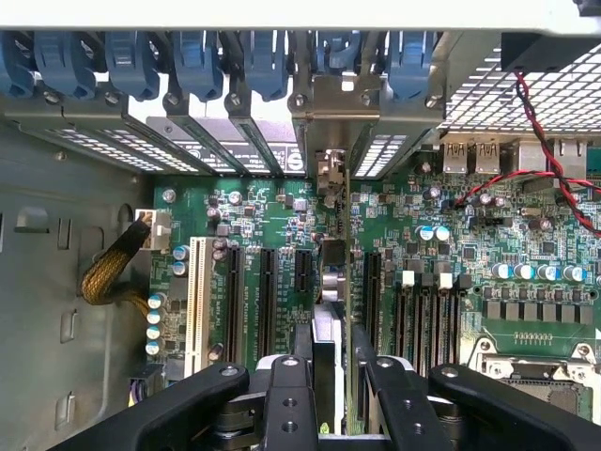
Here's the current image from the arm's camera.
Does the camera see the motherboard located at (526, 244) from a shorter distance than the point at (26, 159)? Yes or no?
No
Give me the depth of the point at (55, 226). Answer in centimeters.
15.8
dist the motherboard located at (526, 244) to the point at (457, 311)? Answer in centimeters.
5.7
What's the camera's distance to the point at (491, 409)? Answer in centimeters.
9.1
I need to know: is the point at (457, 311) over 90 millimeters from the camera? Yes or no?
Yes
